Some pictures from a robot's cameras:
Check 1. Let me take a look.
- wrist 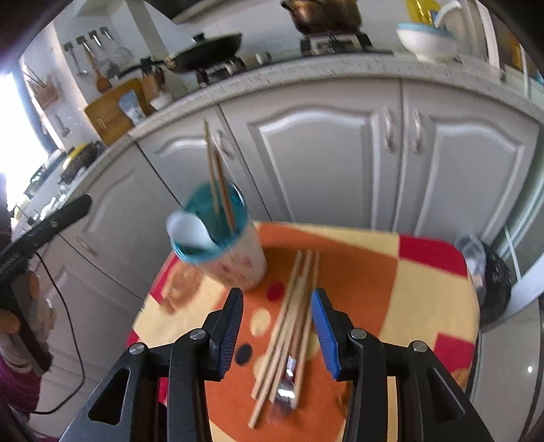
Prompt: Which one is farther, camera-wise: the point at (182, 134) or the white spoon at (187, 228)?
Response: The point at (182, 134).

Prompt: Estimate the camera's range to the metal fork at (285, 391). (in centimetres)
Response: 22.1 cm.

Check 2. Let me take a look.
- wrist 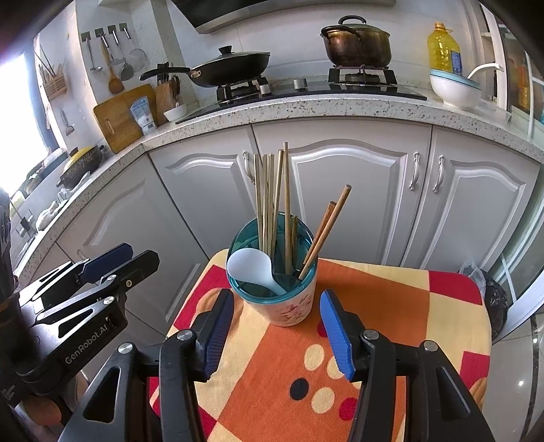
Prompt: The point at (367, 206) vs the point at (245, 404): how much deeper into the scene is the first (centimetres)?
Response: 30.7 cm.

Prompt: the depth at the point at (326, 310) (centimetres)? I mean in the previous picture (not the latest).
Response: 9.6 cm.

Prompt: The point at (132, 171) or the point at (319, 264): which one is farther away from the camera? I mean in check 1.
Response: The point at (132, 171).

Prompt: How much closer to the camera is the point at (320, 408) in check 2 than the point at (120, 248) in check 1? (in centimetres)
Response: 44.1 cm.

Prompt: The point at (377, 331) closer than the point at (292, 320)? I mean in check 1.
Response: Yes.

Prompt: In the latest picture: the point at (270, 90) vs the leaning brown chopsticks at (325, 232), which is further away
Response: The point at (270, 90).

